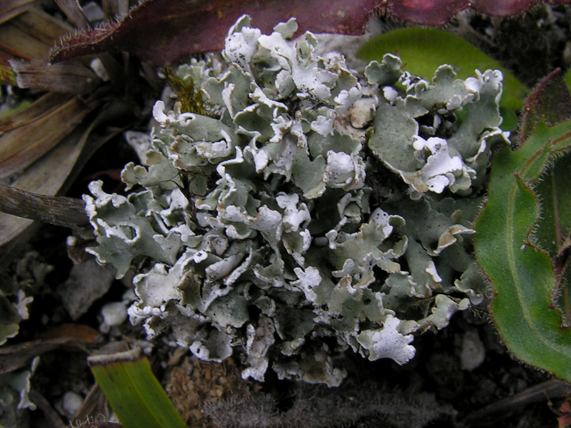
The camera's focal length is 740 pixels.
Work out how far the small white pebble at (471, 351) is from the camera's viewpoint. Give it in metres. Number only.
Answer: 0.112
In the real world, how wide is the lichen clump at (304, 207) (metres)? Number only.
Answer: 0.055
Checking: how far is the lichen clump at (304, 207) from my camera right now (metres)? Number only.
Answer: 0.092
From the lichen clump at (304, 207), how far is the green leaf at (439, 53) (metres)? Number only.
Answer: 0.035
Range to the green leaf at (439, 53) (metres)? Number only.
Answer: 0.109
